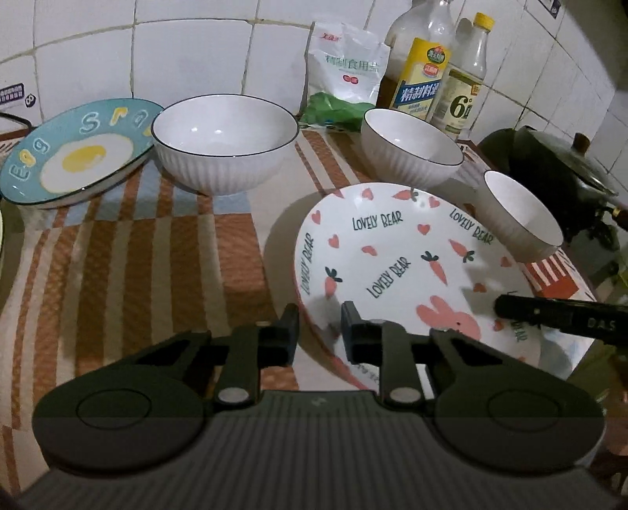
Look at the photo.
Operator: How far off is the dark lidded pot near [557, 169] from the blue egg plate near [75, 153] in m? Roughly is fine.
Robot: 0.70 metres
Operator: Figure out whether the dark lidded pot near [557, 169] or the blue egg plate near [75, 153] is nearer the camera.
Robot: the blue egg plate
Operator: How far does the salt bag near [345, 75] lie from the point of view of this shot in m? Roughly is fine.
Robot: 0.34 metres
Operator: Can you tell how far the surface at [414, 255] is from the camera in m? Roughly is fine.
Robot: 0.23 metres
